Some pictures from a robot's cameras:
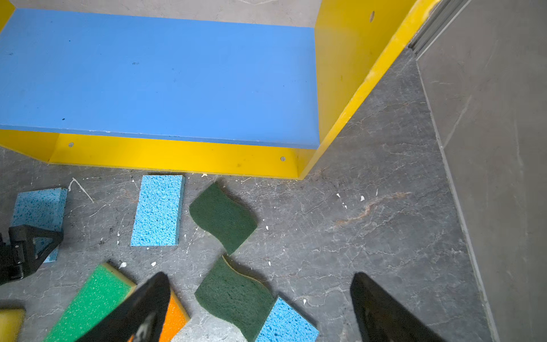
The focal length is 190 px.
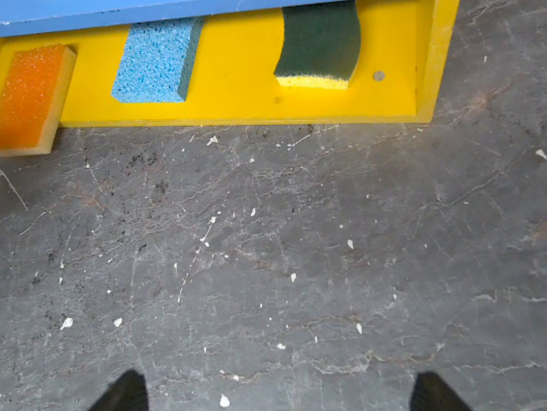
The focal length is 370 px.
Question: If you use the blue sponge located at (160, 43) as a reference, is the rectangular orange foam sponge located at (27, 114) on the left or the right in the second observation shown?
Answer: Left

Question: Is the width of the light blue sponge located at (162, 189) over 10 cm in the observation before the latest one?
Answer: Nope

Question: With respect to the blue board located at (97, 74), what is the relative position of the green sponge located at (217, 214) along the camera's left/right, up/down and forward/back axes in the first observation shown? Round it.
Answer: 16 cm right, then 20 cm down, then 6 cm forward

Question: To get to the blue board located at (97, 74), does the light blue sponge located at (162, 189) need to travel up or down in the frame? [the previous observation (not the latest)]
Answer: Up

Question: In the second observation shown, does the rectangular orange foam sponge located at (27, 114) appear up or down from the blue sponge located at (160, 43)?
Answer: Down

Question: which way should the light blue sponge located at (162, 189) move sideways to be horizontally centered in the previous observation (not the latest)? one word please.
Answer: Right

